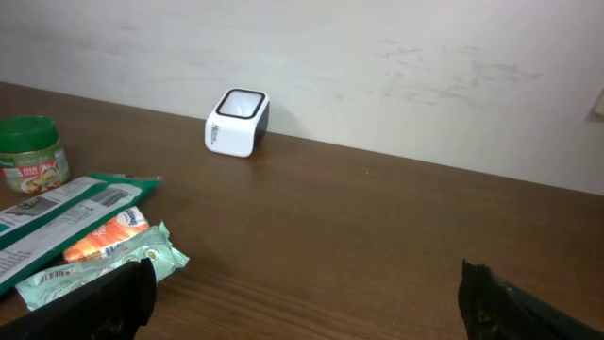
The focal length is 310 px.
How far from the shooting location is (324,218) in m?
0.413

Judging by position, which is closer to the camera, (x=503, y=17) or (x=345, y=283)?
(x=345, y=283)

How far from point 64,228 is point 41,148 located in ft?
0.455

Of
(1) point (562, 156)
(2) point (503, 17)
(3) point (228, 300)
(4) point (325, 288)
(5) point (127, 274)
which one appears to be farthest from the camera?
(1) point (562, 156)

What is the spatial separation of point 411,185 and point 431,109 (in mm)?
157

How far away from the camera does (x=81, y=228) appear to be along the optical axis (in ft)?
1.000

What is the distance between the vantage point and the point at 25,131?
367mm

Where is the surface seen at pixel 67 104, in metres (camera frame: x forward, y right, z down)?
(0.693, -0.530, -0.147)

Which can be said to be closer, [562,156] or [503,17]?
[503,17]

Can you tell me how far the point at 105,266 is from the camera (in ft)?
0.863

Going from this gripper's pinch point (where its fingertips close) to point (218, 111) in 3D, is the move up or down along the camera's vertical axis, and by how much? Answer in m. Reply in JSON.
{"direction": "up", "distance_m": 0.136}

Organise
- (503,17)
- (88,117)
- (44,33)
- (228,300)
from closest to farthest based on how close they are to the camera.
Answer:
(228,300) < (503,17) < (88,117) < (44,33)

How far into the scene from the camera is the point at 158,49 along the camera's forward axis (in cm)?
64.5

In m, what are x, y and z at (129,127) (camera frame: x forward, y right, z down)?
(0.612, -0.340, -0.082)

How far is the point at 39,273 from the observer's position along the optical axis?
25.9 cm

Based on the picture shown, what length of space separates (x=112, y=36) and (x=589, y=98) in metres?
0.911

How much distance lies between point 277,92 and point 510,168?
0.473m

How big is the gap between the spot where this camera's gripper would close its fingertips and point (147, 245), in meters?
0.227

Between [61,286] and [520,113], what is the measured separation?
2.220ft

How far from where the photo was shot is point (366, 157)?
599mm

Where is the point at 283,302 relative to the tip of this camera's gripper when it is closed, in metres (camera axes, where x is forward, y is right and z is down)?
(0.196, -0.015, 0.092)

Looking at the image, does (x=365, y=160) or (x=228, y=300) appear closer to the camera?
(x=228, y=300)

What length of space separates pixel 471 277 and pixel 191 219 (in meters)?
0.351

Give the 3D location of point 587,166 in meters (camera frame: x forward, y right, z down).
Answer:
(0.545, 0.518, -0.004)

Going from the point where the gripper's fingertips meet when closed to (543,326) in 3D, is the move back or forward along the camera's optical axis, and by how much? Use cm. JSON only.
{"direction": "back", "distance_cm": 3.2}

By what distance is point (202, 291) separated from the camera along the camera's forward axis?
0.959ft

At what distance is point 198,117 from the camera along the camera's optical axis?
0.693 metres
